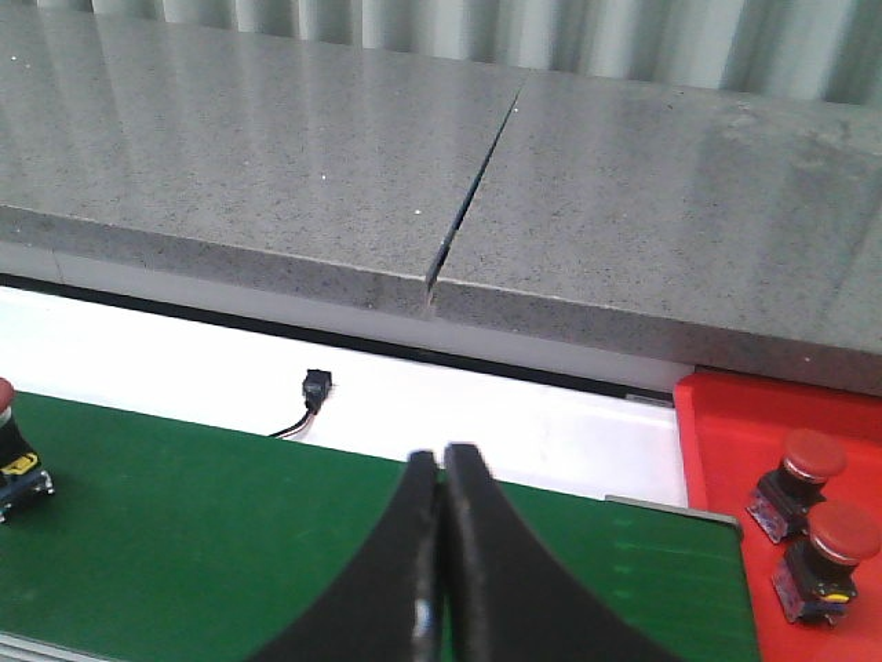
How far left or right, up or down, and forward or back must the fingertips move to reach the red button seen at (844, 531)? [centimeters] Answer in JSON. Positive means right and down and forward.
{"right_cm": 22.2, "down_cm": 17.5, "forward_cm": 21.8}

